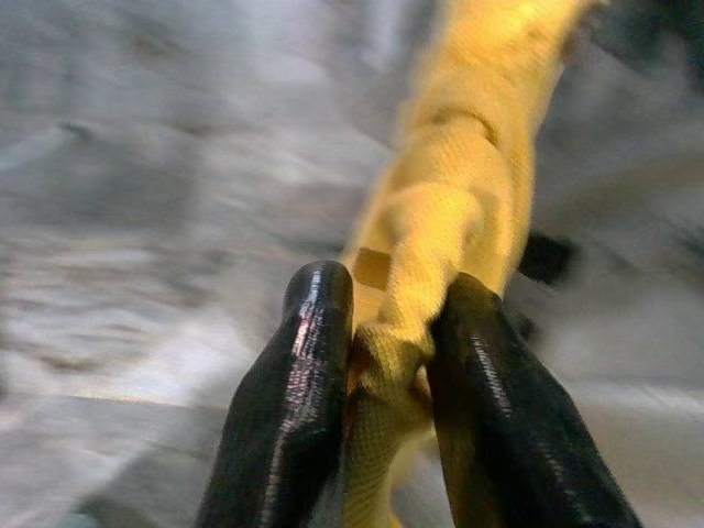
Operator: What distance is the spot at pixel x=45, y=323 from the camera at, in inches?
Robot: 34.0 inches
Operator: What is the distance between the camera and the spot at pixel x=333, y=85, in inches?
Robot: 40.4 inches
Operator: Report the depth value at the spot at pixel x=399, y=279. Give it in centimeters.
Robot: 7.7 centimeters
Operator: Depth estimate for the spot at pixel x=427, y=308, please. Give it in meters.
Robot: 0.075 meters
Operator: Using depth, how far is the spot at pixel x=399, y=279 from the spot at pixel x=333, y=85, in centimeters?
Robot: 103.7 centimeters
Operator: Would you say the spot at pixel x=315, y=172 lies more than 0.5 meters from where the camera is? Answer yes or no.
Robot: yes
